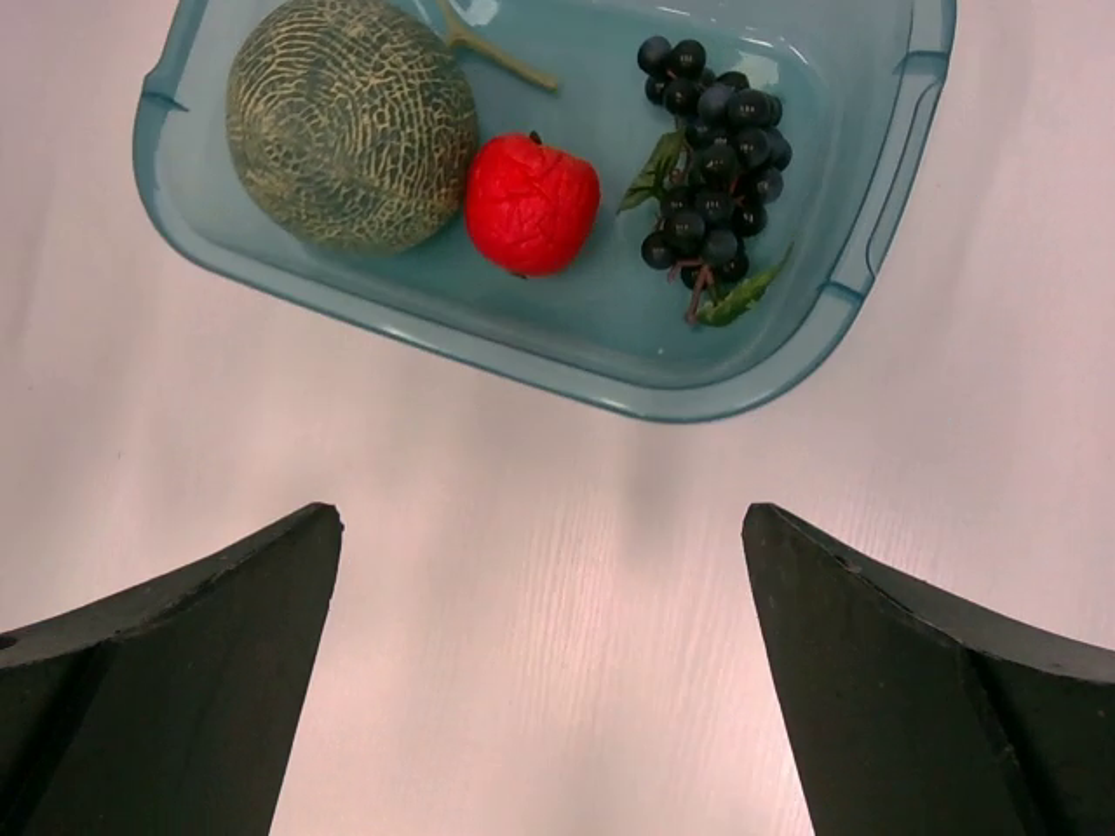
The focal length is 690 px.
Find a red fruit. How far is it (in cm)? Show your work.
Pixel: (532, 199)
Edge pixels: (469, 174), (587, 238)
Size in pixels = √((587 − 469)² + (238 − 174)²) = 134 px
Actual size ≈ 6.4 cm
Depth = focal length × actual size / size in pixels = 690 × 6.4 / 134 = 33.0 cm
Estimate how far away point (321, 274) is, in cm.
39.4
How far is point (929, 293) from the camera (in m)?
0.338
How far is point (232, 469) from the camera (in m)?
0.413
